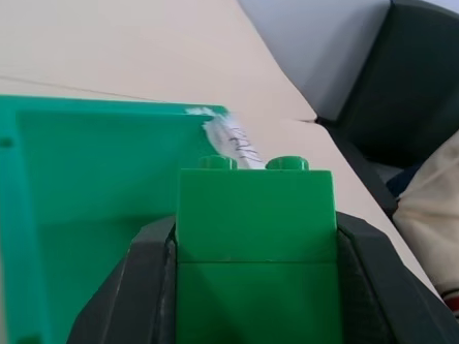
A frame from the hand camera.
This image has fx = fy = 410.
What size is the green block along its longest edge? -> 1.3 inches
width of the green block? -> 0.7 inches
